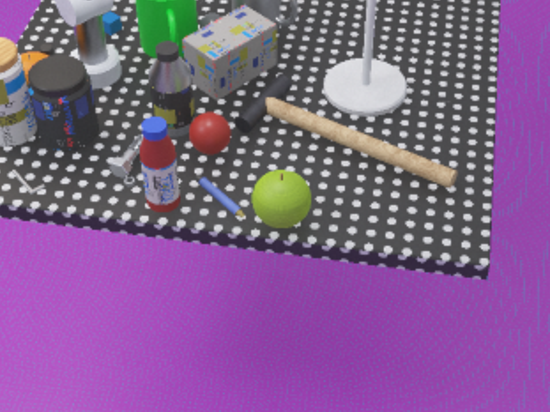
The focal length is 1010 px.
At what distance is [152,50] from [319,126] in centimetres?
30.3

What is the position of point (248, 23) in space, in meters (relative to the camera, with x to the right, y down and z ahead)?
(-0.038, -0.264, 1.465)

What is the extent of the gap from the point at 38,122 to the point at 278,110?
326 millimetres

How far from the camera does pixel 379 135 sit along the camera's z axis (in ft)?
4.62

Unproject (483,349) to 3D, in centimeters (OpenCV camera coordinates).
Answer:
(39.4, 27.0, 189.0)

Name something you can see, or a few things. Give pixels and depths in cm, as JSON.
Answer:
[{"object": "mug", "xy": [165, 13], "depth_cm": 146.5}, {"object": "jar", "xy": [62, 103], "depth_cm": 132.3}, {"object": "bottle", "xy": [160, 167], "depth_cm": 125.0}]

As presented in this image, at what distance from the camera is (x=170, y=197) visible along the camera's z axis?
1.29m

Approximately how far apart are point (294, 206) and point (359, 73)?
12.72 inches

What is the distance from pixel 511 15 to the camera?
8.600 feet

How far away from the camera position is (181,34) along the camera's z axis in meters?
1.50

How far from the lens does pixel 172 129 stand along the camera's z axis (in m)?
1.40

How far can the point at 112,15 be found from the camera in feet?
5.15

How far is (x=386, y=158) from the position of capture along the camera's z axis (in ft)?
4.44

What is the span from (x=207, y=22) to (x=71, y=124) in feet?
0.98

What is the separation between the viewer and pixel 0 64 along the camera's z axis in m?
1.30
